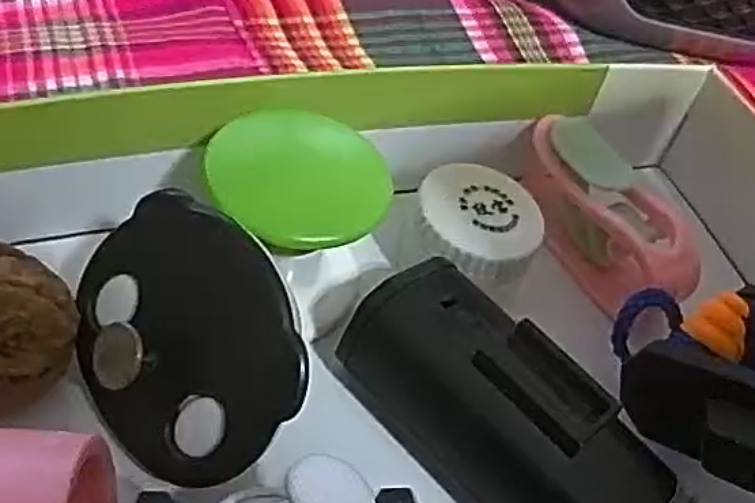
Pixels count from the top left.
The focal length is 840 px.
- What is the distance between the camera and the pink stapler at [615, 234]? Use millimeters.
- About 163 mm.
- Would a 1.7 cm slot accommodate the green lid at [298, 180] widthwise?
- No.
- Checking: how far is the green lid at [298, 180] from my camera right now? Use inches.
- About 5.6 in.
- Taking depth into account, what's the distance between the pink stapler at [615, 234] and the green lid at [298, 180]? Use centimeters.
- About 7.0 cm.
